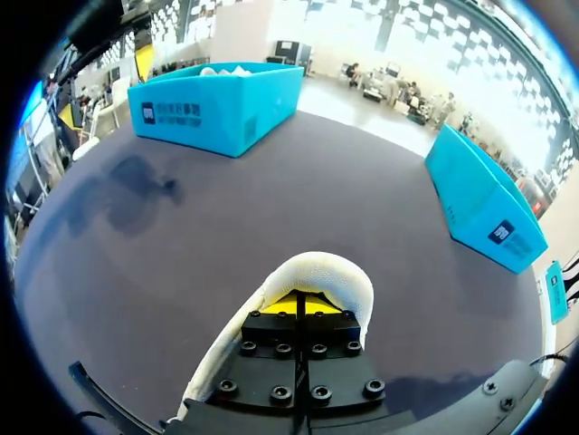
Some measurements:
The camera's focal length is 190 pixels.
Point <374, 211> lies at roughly 27.3 centimetres from the camera.
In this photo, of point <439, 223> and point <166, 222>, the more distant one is point <439, 223>.
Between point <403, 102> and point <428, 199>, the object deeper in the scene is point <403, 102>.
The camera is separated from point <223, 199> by 23.7 centimetres.
